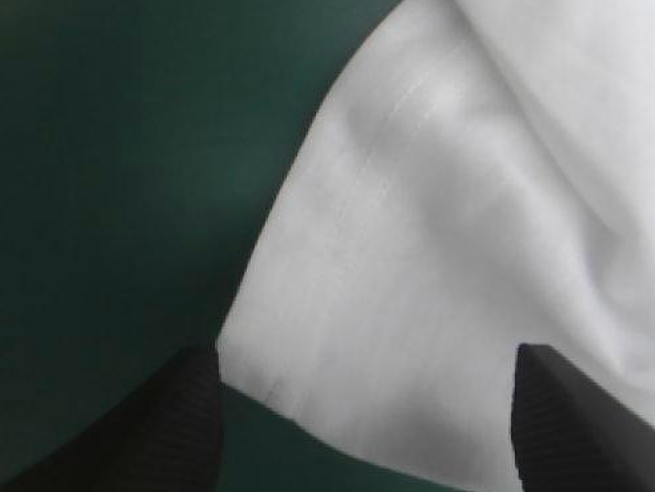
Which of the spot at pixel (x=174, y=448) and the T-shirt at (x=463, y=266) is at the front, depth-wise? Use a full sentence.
Of the spot at pixel (x=174, y=448) and the T-shirt at (x=463, y=266), the one in front from the camera's view is the spot at pixel (x=174, y=448).
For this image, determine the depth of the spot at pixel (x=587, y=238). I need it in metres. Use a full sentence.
From where the picture was taken, the spot at pixel (x=587, y=238) is about 0.137m away.
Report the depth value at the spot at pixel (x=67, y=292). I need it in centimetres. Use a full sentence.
The camera is separated from the spot at pixel (x=67, y=292) by 14.7cm.
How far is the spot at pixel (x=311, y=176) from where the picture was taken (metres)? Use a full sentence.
The distance from the camera to the spot at pixel (x=311, y=176) is 0.140m.
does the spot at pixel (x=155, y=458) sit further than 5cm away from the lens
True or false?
true
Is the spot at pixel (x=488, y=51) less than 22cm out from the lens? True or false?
true
